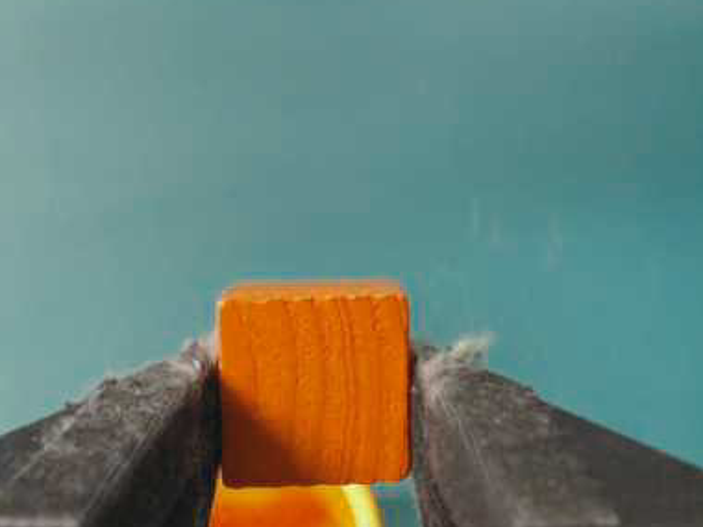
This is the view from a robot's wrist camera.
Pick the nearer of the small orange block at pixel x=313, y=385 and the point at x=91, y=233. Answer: the small orange block at pixel x=313, y=385
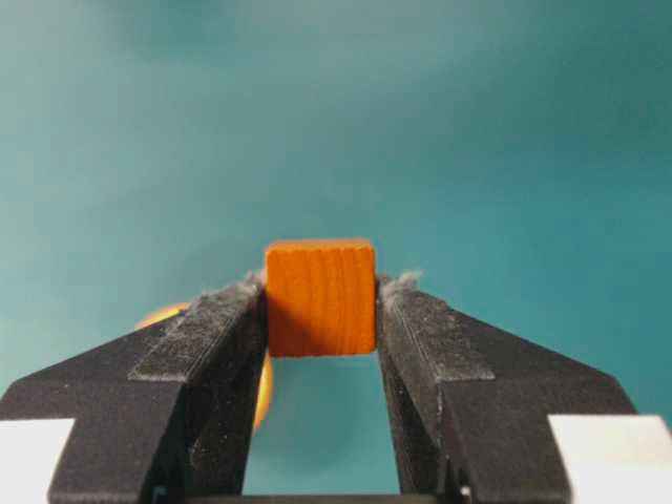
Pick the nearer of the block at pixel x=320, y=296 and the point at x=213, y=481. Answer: the point at x=213, y=481
